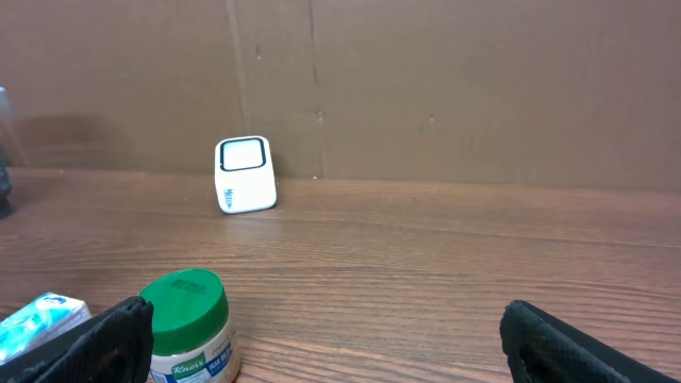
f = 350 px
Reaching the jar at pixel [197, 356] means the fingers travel 10.0cm left, 13.7cm down and 9.9cm forward.
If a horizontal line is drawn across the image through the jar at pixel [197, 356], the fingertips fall above it.
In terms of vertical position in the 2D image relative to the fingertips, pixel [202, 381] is further down.
